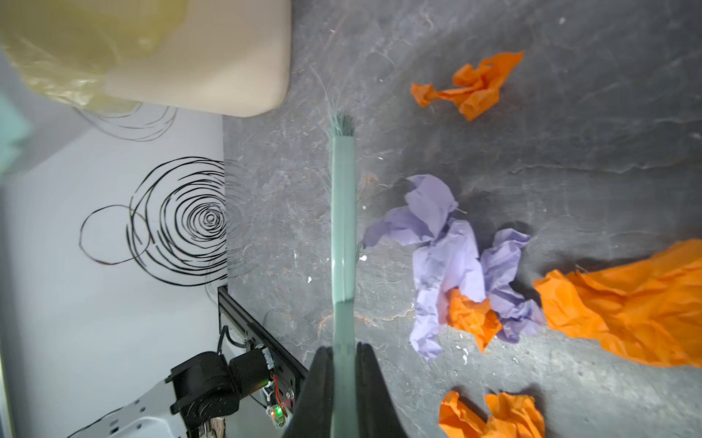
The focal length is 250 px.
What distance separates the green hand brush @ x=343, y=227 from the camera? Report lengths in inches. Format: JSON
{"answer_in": 3.8}
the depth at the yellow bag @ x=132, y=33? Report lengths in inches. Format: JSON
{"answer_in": 9.1}
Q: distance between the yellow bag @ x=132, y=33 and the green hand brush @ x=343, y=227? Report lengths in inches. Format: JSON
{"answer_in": 11.6}
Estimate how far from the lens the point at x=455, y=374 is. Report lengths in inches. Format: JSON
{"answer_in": 8.2}
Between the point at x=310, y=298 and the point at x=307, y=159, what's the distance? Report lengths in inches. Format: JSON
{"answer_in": 7.5}
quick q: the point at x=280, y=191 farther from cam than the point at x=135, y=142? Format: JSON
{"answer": false}
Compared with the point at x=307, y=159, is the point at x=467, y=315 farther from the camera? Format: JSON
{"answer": false}
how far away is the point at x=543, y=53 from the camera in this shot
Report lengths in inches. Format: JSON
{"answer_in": 6.1}
